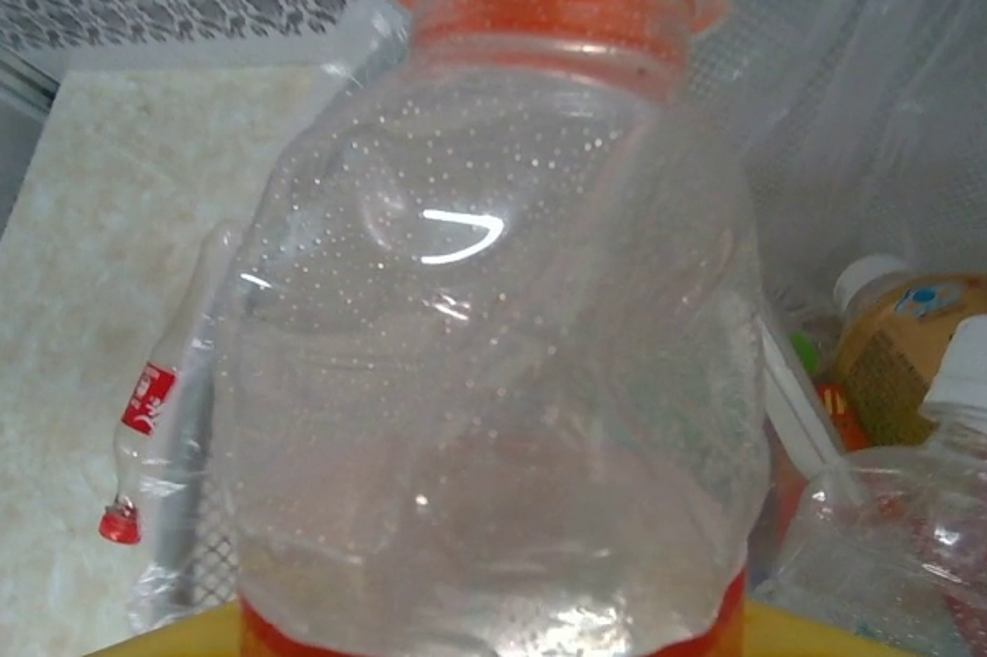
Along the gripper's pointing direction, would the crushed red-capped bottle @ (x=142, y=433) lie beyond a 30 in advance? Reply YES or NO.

NO

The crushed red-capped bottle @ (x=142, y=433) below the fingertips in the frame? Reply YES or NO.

NO

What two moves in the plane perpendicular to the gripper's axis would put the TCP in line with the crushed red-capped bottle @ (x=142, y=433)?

left by 9.6 in / down by 6.3 in

